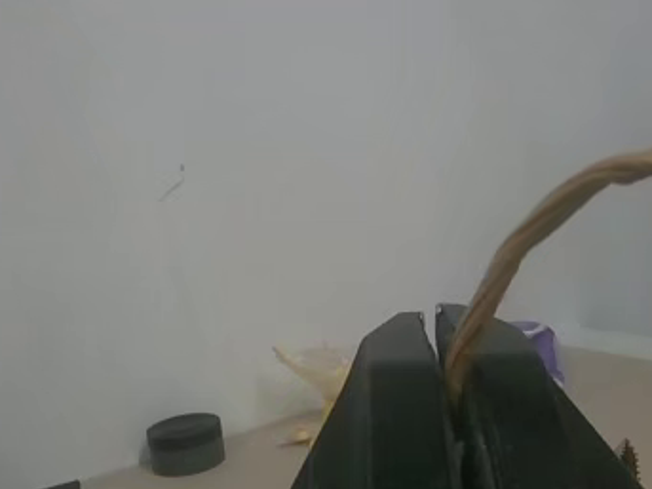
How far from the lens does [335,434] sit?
6.9 centimetres

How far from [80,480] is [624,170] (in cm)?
68.4

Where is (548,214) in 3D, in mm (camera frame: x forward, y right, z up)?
(75, 22, 3)

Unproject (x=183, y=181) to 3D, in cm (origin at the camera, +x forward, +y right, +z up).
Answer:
(72.3, -13.4, 5.9)

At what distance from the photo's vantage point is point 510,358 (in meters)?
0.075

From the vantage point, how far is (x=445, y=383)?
0.073 meters

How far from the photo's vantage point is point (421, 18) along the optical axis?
33.54 inches

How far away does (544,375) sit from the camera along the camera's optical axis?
7.2 cm

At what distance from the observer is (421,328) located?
3.35 inches

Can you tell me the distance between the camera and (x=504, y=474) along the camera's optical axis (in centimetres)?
6.1

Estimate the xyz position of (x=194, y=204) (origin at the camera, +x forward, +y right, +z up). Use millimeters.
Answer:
(729, -124, 38)

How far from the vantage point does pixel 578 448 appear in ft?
0.215

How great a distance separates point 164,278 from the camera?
70.9 centimetres
